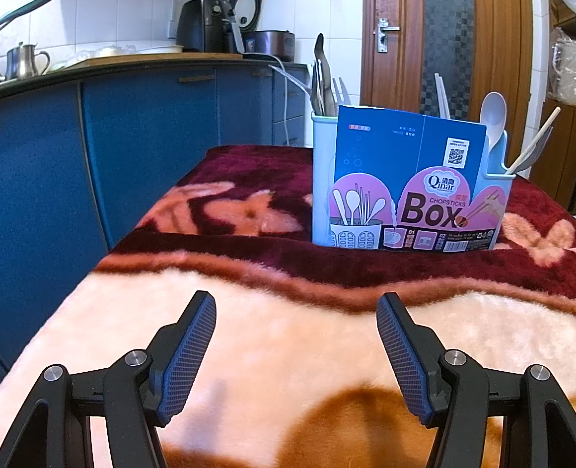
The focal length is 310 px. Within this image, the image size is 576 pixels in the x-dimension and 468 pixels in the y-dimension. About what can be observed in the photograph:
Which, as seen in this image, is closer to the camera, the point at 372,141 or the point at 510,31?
the point at 372,141

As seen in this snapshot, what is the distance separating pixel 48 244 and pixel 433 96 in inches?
61.14

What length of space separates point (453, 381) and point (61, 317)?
233 mm

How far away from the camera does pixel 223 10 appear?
96.2 cm

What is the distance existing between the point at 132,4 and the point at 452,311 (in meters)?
1.426

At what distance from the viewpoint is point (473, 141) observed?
19.9 centimetres

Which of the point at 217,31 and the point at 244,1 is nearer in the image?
the point at 217,31

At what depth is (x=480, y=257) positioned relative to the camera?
9.31 inches

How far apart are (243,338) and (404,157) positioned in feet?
0.553

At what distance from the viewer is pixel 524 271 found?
0.211 m

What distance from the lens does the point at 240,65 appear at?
918mm

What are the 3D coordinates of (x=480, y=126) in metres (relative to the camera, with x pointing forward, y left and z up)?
(0.192, -0.149, 0.081)

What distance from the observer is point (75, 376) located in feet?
0.222

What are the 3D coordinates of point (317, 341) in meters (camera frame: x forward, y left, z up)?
(0.170, -0.017, -0.063)

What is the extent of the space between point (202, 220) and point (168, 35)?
1.282 meters

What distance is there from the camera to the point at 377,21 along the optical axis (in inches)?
45.63

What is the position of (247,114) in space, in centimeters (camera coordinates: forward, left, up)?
(104.3, 14.9, 42.8)

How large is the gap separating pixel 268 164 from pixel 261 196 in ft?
0.414

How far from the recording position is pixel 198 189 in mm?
363

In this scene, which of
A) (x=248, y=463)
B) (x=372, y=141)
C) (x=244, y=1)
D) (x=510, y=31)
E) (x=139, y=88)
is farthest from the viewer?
(x=244, y=1)

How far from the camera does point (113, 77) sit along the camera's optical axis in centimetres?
51.2

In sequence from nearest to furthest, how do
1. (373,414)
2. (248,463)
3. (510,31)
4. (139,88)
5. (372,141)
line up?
(248,463) < (373,414) < (372,141) < (139,88) < (510,31)

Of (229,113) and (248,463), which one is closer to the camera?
(248,463)
